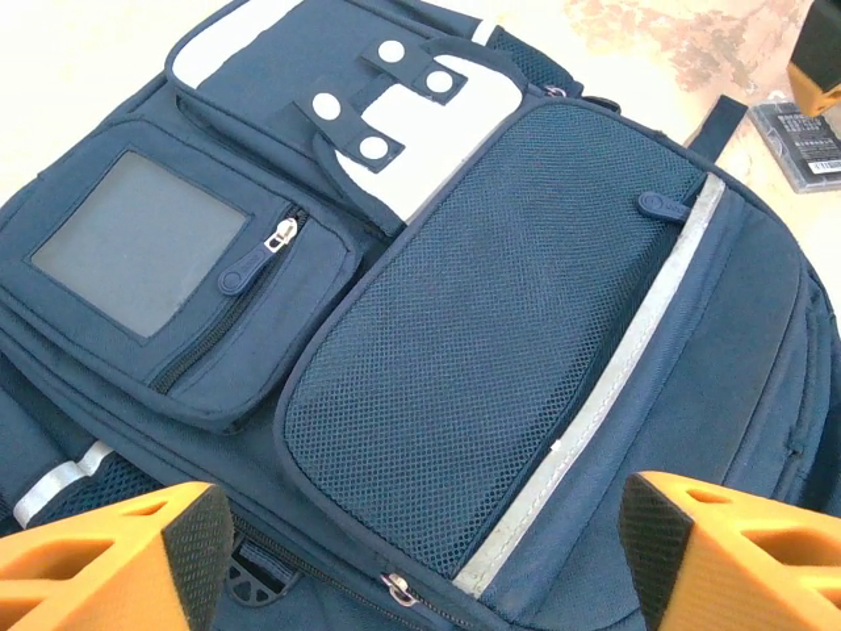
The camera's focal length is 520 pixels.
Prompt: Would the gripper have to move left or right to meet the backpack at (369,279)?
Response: Left.

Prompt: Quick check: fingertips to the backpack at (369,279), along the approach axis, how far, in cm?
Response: About 13.7 cm.

